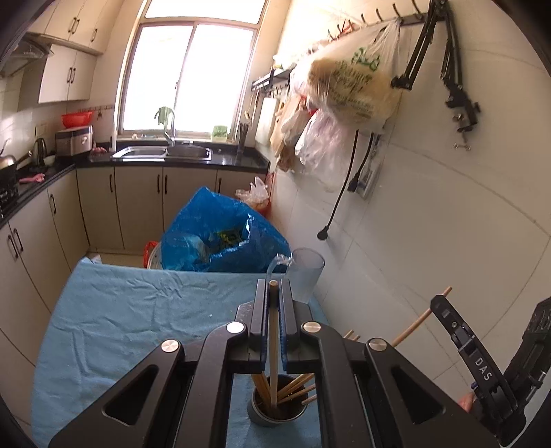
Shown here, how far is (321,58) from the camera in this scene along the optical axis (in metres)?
0.354

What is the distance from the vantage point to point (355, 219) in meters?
0.590

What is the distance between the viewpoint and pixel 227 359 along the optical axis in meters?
0.065

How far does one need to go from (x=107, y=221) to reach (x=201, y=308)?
53.79 inches

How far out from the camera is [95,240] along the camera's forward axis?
1.277 m

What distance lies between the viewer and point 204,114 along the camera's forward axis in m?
1.628

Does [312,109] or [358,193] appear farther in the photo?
[312,109]

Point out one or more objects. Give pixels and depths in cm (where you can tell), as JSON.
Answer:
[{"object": "white tiled wall", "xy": [430, 224], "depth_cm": 35.3}, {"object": "dark round holder", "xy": [282, 408], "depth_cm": 25.0}, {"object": "clear glass mug", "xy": [305, 276]}, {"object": "wooden chopstick", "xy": [273, 345]}, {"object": "blue plastic bag", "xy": [220, 238], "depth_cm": 83.9}, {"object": "blue cloth", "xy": [138, 310], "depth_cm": 38.9}]

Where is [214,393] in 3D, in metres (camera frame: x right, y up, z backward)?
(-0.018, -0.048, -0.047)

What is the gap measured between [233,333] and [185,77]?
6.761 ft

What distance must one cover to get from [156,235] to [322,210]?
1.260m

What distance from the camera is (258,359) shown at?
0.068m

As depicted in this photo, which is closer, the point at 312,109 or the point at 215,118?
the point at 312,109

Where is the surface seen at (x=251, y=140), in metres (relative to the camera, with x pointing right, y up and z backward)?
(-0.195, 0.790, -1.721)

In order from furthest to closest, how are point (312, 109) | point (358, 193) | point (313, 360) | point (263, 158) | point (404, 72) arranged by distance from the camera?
point (263, 158), point (312, 109), point (358, 193), point (404, 72), point (313, 360)

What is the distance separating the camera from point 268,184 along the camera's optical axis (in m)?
1.367

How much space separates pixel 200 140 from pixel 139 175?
0.688 meters

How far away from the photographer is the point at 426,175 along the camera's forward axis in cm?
35.7
